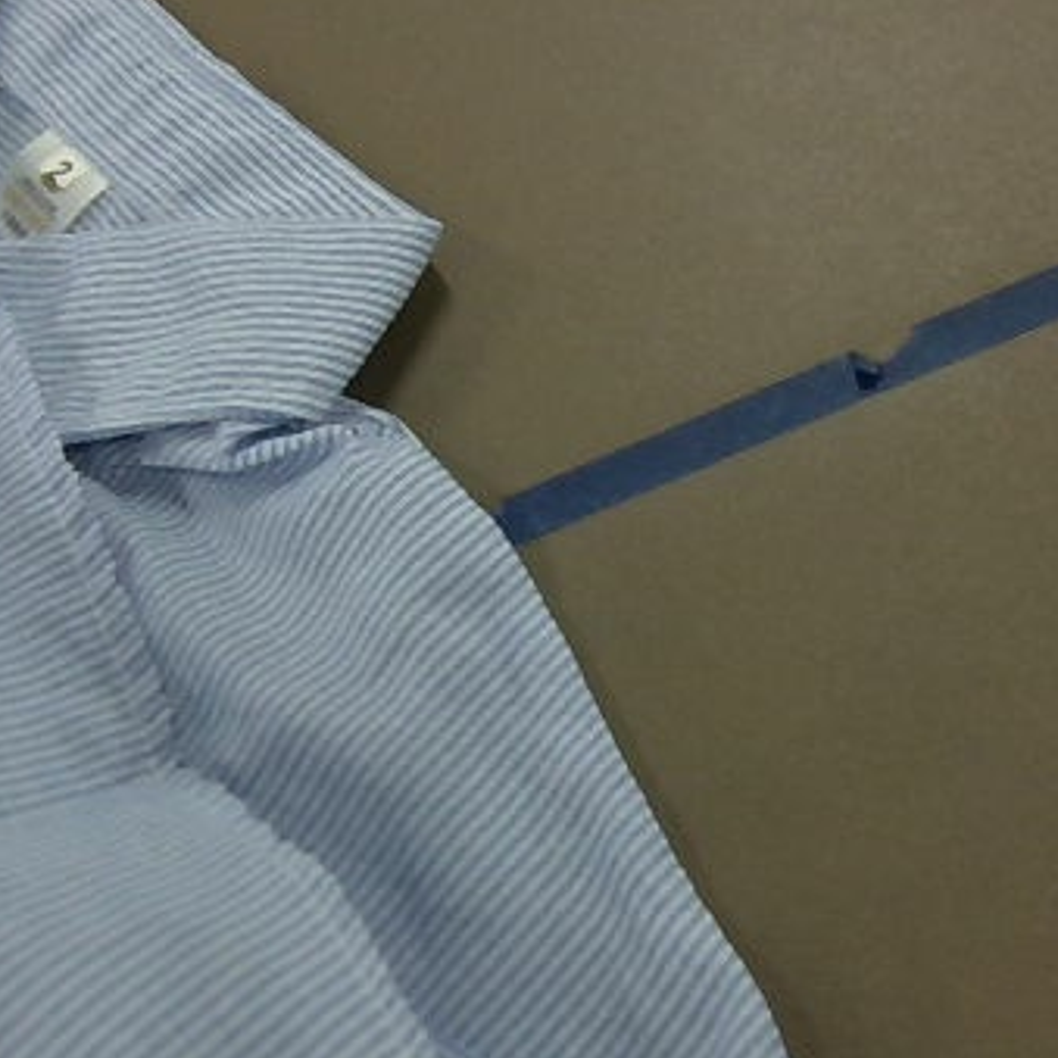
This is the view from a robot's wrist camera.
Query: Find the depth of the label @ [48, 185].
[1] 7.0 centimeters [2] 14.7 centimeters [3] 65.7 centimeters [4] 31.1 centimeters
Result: 4
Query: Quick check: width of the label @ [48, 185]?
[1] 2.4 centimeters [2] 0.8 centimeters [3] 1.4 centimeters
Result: 1
